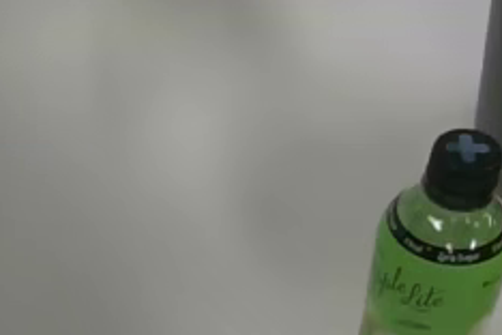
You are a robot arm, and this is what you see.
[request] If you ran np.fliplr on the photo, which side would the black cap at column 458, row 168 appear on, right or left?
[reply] Left
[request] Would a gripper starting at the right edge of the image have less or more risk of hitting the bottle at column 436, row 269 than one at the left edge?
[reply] More
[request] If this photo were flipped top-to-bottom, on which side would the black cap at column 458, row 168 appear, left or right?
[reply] Right
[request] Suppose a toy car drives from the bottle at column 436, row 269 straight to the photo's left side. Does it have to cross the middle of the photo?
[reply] Yes
